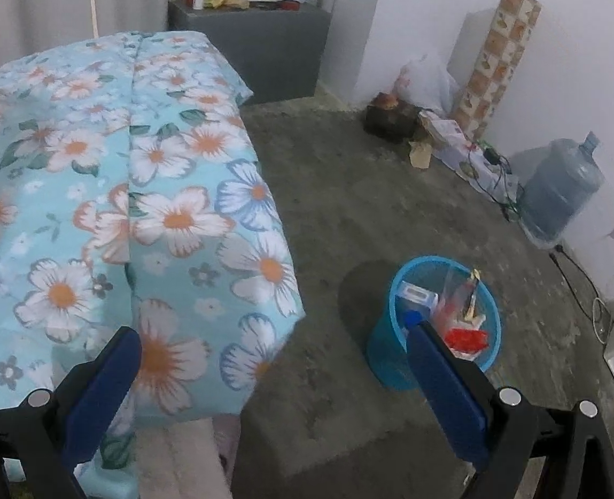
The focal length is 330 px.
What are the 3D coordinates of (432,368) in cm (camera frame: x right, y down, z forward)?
(4.0, 3.7, 9.4)

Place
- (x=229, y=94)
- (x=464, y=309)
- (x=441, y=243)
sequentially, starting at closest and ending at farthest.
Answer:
(x=229, y=94)
(x=464, y=309)
(x=441, y=243)

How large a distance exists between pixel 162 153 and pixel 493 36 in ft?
4.39

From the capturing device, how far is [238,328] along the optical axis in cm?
18.6

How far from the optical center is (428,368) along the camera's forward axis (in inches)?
3.77

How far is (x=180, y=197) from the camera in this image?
9.23 inches

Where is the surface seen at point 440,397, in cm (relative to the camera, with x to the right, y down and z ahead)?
(4.0, 4.4, 8.5)

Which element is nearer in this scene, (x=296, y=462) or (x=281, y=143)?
(x=296, y=462)

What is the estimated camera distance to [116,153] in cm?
24.2

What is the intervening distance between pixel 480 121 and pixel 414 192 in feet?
1.79

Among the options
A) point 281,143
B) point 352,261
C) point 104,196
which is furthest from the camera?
point 281,143

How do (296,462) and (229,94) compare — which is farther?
(296,462)

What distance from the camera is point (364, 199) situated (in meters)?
1.01

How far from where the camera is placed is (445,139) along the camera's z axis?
1170 millimetres

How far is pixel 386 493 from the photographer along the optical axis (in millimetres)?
528

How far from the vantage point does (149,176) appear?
23.9 cm

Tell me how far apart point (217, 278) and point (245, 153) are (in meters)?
0.13

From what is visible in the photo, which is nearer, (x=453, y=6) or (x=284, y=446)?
(x=284, y=446)

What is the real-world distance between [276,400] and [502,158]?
1.30 m

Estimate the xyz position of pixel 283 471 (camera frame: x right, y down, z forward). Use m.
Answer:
(-0.034, 0.429, 0.530)

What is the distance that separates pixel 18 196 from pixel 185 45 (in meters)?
0.38

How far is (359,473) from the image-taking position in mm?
550

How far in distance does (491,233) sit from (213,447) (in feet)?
3.68
